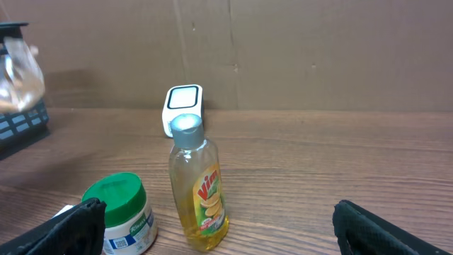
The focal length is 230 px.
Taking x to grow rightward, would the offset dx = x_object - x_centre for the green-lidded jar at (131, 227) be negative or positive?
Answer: negative
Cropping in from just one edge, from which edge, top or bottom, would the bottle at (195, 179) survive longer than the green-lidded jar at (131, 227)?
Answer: bottom
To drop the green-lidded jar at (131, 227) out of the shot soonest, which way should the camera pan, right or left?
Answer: right
